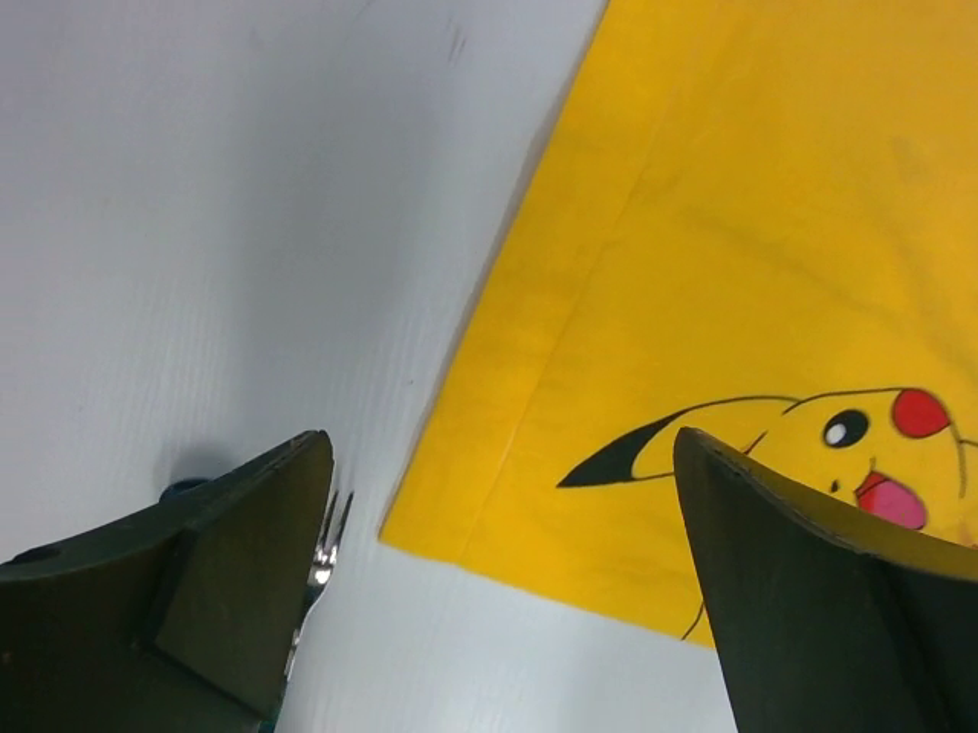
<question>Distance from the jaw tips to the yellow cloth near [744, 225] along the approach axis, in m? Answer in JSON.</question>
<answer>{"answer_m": 0.157}</answer>
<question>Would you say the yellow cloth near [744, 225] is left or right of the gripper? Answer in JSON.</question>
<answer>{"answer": "right"}</answer>
